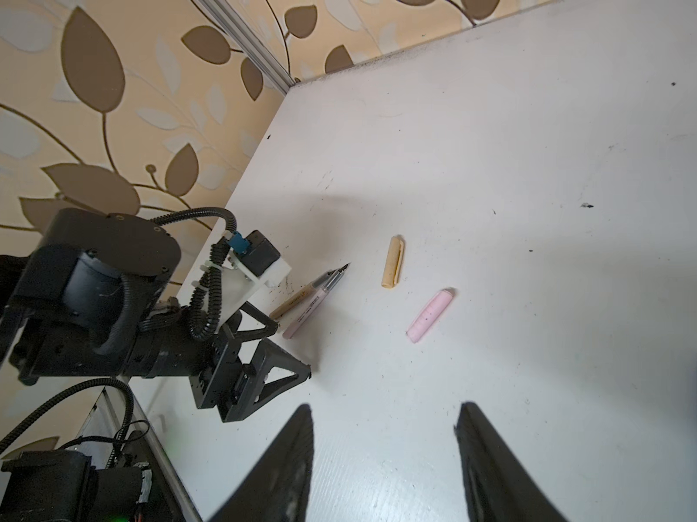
Is the point at (573, 98) farther from the camera than the point at (504, 104)? (Y/N)
N
I need to know if the tan cap at (394, 268) is closer than 100 mm to the camera. (Y/N)
N
Not the pixel distance, the real one: how far is the point at (507, 359) from the tan cap at (394, 268)?
I'd say 143 mm.
